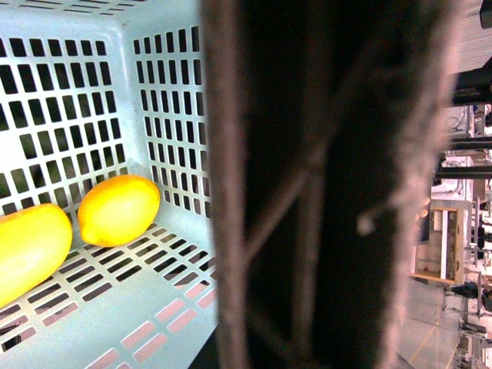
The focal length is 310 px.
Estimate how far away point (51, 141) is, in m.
0.273
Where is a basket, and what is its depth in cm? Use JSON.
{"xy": [147, 307], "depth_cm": 25.6}
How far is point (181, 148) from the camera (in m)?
0.330
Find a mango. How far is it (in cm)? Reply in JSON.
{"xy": [26, 249], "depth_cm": 23.7}
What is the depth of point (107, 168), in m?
0.321
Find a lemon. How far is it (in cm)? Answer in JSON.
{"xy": [119, 208], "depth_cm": 28.6}
